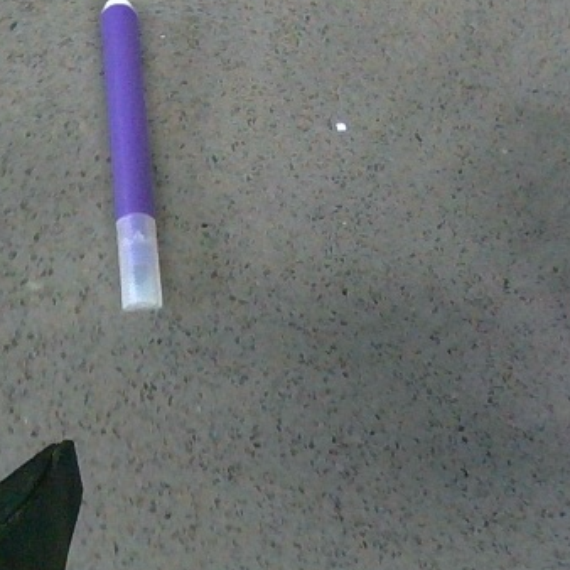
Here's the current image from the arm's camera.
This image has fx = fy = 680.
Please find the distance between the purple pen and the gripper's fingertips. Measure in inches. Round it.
8 inches.
